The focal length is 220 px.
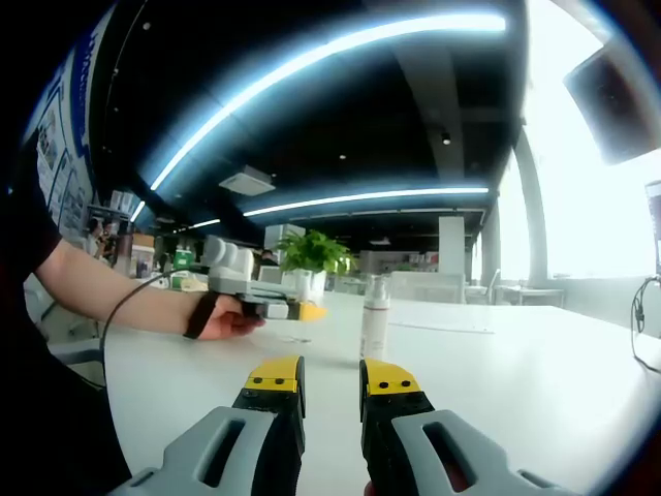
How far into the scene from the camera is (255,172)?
3662 mm

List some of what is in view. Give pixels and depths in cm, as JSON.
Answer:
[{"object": "small white bottle", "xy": [374, 318], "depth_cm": 26.6}]

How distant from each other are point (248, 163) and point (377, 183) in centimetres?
241.5

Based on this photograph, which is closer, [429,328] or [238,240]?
[429,328]

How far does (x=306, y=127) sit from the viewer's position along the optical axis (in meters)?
2.617

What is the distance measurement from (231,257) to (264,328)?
197 millimetres

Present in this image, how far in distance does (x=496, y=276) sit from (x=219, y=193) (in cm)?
536.4

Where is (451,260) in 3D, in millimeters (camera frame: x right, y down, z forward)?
(2722, 123, 4888)

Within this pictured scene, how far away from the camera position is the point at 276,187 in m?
4.222

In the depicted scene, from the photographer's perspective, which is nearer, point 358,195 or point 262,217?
point 358,195

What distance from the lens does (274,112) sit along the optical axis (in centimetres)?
229.4

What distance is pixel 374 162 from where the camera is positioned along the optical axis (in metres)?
3.348

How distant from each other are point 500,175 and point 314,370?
4.371 m

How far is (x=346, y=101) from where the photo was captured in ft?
7.045

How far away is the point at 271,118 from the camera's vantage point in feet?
7.893

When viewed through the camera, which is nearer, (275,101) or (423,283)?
(423,283)

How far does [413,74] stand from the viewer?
1.532 meters

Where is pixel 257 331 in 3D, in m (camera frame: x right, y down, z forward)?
(-0.159, 0.144, 0.382)
